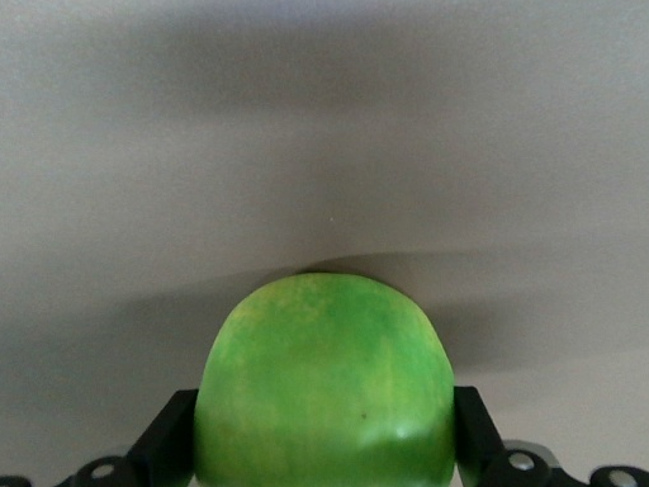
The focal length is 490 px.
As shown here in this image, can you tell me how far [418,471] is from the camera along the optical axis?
0.400 ft

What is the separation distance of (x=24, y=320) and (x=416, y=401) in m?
0.151

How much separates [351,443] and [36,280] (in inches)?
5.16

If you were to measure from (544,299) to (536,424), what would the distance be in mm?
61

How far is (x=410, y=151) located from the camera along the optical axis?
14.6 centimetres

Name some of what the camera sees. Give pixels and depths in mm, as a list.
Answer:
- round bright green apple (323, 403): 120 mm

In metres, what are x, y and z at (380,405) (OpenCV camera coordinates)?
(0.014, 0.040, 0.122)

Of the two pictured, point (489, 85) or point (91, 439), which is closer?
point (489, 85)

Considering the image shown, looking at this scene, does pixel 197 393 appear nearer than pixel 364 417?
No

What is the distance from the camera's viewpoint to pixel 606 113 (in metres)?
0.135

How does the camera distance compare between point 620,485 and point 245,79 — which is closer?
point 620,485

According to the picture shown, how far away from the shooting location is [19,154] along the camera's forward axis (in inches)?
6.24

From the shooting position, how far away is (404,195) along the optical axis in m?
0.153

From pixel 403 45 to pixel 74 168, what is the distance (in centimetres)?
10.9

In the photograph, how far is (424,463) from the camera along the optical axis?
12.3 cm

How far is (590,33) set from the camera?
0.125m

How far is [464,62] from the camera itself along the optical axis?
0.434 feet

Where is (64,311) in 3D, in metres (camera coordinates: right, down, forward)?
(-0.095, 0.025, 0.187)
